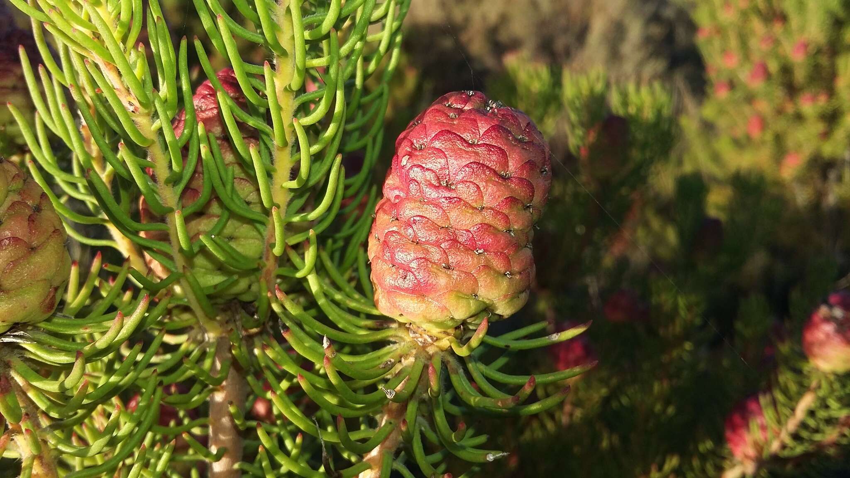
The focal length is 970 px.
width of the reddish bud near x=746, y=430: 18 mm
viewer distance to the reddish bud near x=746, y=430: 418 mm
